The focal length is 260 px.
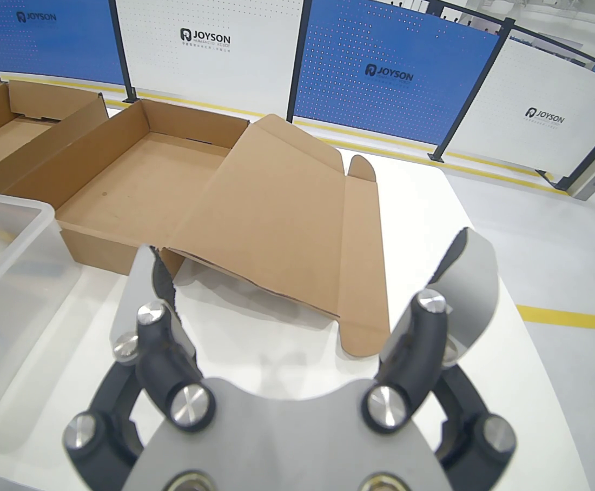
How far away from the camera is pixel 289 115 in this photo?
2333mm

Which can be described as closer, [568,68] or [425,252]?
[425,252]

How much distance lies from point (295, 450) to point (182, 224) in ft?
0.867

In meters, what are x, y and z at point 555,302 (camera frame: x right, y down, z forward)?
(1.499, 0.335, 1.449)

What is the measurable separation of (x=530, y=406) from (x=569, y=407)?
1331 mm

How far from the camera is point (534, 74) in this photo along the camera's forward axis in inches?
73.14

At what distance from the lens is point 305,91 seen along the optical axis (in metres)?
2.183

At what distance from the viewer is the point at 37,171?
29.9 cm

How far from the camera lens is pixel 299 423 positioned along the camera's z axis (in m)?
0.057

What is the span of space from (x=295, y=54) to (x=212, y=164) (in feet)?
6.747

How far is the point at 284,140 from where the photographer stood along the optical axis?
0.472 meters

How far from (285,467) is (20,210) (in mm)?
325

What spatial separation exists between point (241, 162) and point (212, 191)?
0.082 m

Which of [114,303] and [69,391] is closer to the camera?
[69,391]

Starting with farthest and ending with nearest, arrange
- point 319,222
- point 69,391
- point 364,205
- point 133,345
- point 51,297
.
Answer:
point 364,205 > point 319,222 > point 51,297 > point 69,391 > point 133,345

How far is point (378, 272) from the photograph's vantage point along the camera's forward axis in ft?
1.189

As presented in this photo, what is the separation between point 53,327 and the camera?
249 millimetres

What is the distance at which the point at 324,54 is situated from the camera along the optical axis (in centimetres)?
195.7

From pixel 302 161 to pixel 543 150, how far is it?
3067 mm

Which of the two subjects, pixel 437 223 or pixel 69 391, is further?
pixel 437 223

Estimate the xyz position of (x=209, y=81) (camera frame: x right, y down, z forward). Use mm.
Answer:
(-778, -1453, 2187)

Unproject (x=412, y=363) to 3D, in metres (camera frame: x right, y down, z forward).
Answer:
(0.031, 0.031, 0.070)

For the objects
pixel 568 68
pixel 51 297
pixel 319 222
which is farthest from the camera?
pixel 568 68
